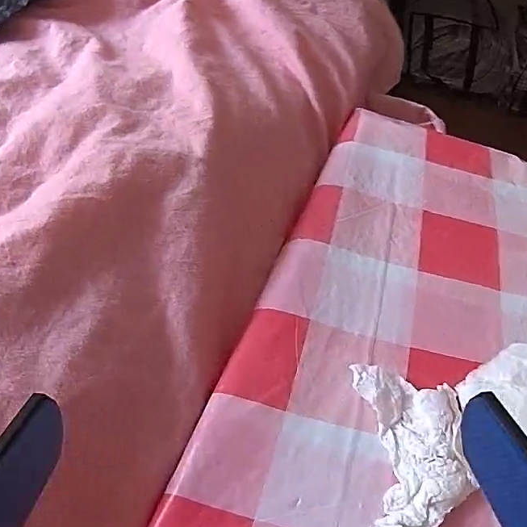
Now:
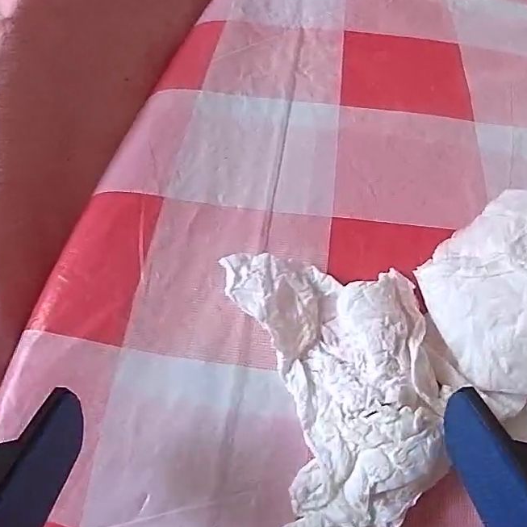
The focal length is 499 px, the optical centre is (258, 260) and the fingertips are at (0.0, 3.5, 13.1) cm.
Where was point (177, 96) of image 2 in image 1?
[313, 245]
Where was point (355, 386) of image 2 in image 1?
[422, 446]
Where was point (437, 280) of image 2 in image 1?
[467, 393]
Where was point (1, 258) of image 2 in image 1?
[198, 341]
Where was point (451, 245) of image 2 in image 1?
[478, 373]
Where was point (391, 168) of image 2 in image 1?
[447, 319]
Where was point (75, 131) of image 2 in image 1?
[239, 255]
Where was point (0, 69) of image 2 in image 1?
[198, 201]
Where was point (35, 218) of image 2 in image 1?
[221, 317]
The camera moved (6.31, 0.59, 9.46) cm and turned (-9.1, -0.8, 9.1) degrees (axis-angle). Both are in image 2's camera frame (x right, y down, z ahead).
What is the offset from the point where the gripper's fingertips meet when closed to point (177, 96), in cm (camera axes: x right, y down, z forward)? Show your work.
In image 1: (313, 245)
Lens distortion: small
With the camera's turn undone = (313, 245) rotated by (9.1, 0.8, -9.1) degrees = (312, 156)
Shift in x = 312 - 177 = 135 px
Pixels from centre = 312 - 258 = 54 px
Depth = (focal length · move right - pixels from centre · move ahead) / shift = (499 · 6.31 - 54 · 9.46) / 135 = (3148.69 - 510.84) / 135 = 2637.85 / 135 = 19.5 cm
Right of the camera ≈ -3.3 cm
Down from the camera ≈ -6.8 cm
From the fingertips = (right, down, depth) - fingertips = (-3.3, -6.8, 19.5) - (0.0, 3.5, 13.1) = (-3.3, -10.3, 6.4) cm
Between the fingers? no
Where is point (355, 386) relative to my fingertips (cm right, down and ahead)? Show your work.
In image 1: (422, 446)
Lens distortion: too large to triangulate
Estimated depth ≈ 12.3 cm
Right of the camera = (x - centre x) · depth / focal length = (355 - 258) · 12.3 / 499 = 2.4 cm
Down from the camera = (y - centre y) · depth / focal length = (386 - 260) · 12.3 / 499 = 3.1 cm
From the fingertips = (right, down, depth) - fingertips = (2.4, 3.1, 12.3) - (0.0, 3.5, 13.1) = (2.4, -0.4, -0.8) cm
Between the fingers? maybe
